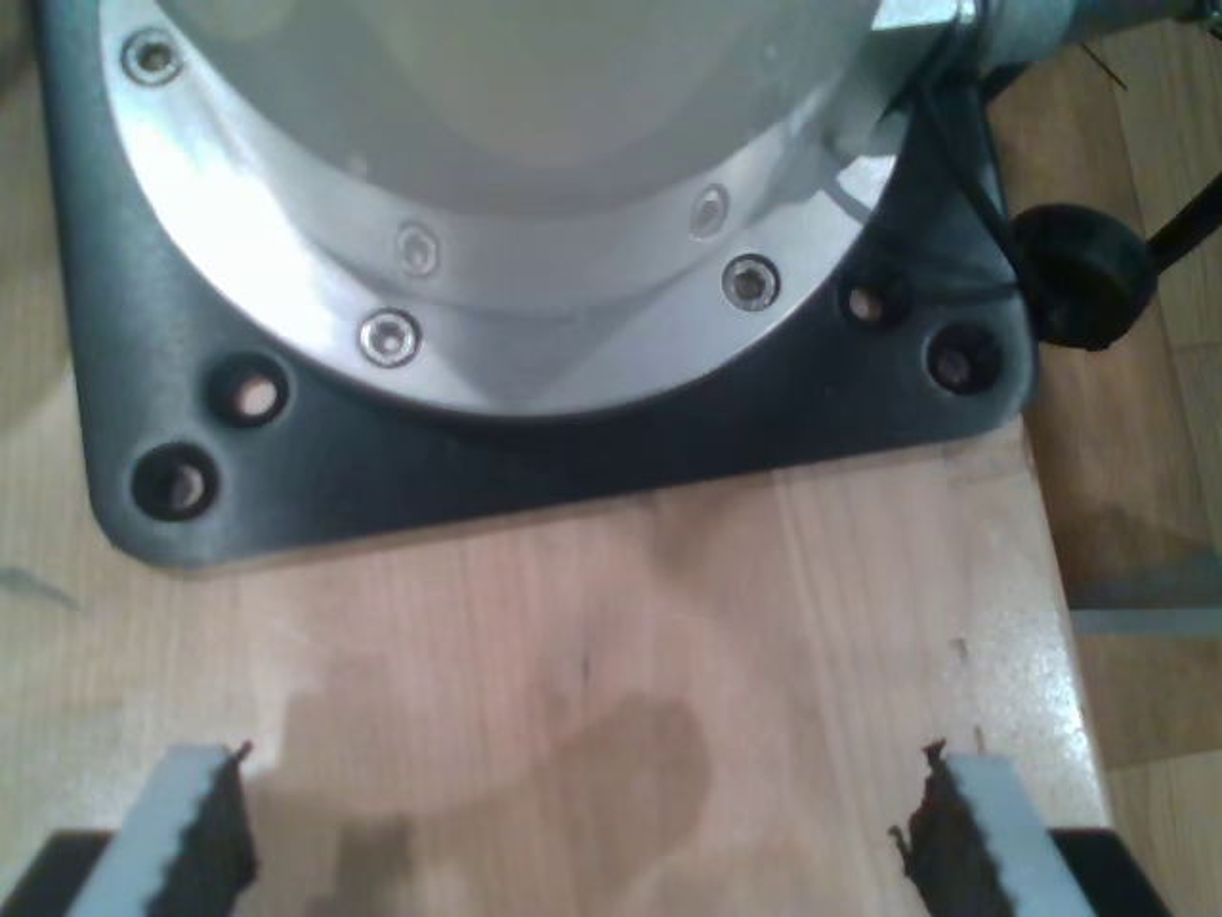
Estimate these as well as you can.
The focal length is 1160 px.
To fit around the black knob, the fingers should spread 20 mm.
